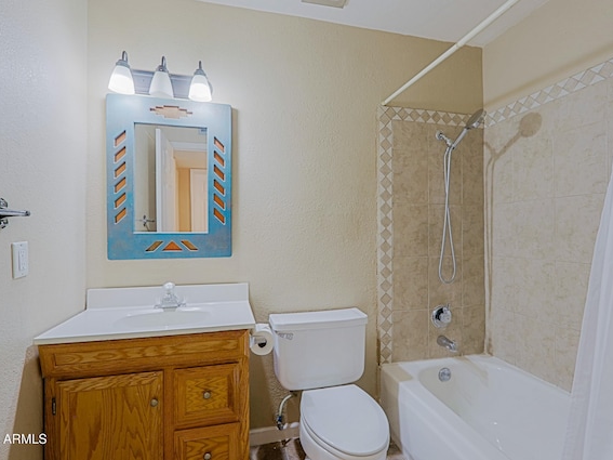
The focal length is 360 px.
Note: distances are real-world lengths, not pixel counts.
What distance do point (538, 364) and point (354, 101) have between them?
1827 mm

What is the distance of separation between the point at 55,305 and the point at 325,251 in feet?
4.33

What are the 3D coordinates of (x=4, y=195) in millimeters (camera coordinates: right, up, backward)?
(-989, 114, -1197)

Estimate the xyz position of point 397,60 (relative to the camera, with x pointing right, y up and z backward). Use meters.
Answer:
(0.57, 1.06, -2.22)

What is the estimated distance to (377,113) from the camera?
7.13 ft

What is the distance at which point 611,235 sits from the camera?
715mm

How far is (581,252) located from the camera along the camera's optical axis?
171 cm

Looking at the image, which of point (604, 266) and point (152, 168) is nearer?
point (604, 266)

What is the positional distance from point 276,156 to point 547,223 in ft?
5.01

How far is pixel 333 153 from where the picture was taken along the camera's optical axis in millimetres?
2114

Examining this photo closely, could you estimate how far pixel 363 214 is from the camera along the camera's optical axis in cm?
215

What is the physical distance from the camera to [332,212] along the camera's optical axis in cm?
211

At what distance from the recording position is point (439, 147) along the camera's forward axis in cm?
223

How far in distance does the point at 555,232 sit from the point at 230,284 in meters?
1.75

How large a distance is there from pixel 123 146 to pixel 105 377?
1.10 m

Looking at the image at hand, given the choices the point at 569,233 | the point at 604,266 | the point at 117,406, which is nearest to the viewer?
the point at 604,266

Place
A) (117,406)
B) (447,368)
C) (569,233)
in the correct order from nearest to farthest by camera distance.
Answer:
1. (117,406)
2. (569,233)
3. (447,368)

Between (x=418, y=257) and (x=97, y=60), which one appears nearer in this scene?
(x=97, y=60)

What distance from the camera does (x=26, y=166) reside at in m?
1.33

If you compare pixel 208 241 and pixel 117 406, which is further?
pixel 208 241

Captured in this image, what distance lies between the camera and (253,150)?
2.01 metres

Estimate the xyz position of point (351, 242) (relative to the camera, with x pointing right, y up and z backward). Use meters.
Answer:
(0.27, -0.08, -2.14)

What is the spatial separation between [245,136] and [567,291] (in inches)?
73.8
